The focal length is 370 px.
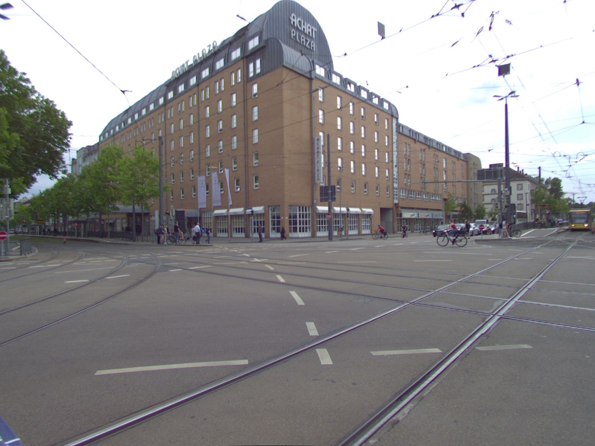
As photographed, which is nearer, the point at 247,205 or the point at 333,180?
the point at 247,205

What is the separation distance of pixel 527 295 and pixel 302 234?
123 ft

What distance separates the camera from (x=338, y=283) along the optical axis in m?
9.46

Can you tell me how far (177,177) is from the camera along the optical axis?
6000 centimetres

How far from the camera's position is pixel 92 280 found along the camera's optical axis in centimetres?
1065

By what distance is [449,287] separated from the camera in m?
8.63

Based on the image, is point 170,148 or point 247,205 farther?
point 170,148

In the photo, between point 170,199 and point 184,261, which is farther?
point 170,199

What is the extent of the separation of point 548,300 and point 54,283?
11597 millimetres

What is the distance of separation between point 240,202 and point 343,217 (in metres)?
14.6

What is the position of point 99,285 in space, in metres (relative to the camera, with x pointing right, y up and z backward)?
(-5.27, -1.62, -9.62)

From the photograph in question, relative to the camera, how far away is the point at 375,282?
9.57m

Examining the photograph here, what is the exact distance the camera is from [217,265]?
14.2 metres

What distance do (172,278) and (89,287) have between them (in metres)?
2.27

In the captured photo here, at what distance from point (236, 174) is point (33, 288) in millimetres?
39837

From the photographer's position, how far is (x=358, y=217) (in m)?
55.2

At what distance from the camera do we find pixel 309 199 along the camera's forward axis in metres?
45.8

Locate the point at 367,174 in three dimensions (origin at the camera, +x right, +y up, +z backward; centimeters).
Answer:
(1078, 720, -5761)

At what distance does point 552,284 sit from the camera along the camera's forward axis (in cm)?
903

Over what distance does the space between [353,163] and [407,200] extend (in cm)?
1952

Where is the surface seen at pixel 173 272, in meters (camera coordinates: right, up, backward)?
(-4.09, -1.60, -12.09)

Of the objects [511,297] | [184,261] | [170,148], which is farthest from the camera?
[170,148]

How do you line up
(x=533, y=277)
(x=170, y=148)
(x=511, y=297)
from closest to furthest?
1. (x=511, y=297)
2. (x=533, y=277)
3. (x=170, y=148)
